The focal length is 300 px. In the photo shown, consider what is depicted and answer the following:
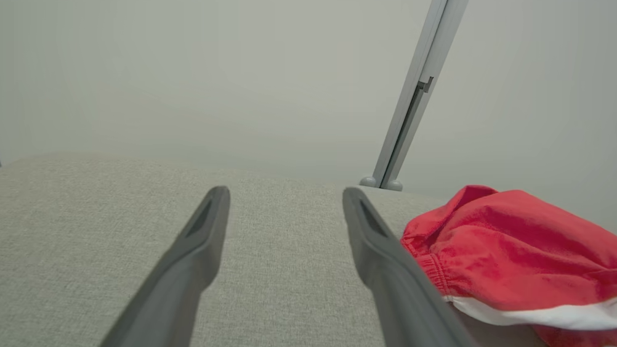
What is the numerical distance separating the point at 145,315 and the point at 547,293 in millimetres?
271

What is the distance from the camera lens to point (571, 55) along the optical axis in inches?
25.30

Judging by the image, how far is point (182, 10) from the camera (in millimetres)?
581

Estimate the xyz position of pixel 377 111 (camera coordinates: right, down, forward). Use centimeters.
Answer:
(15.7, -14.0, 69.2)

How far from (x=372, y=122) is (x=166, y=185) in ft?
1.60

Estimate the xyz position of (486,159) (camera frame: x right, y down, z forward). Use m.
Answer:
(0.443, -0.035, 0.759)

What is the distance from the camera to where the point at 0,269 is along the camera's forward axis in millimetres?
219

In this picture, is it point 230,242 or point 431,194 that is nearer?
point 230,242

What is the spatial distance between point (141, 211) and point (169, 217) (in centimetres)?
3.2

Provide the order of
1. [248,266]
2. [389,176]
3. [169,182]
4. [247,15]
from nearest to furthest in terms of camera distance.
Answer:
[248,266] < [169,182] < [247,15] < [389,176]

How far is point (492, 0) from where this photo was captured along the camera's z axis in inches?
23.35

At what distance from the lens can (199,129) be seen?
2.284 feet

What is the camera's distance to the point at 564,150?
2.455 ft

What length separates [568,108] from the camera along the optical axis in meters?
0.70

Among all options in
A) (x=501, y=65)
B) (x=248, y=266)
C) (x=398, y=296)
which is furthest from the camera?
(x=501, y=65)

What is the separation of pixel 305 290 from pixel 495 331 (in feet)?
0.54

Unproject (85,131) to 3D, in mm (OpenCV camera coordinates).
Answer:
(-534, -101, 688)

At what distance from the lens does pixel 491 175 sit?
781 millimetres

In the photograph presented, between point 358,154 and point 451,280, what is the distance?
1.687ft

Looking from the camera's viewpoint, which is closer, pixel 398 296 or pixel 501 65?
pixel 398 296

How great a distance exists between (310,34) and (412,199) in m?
0.39

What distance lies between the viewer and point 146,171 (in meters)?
0.39

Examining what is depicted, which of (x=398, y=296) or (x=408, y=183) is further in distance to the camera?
(x=408, y=183)
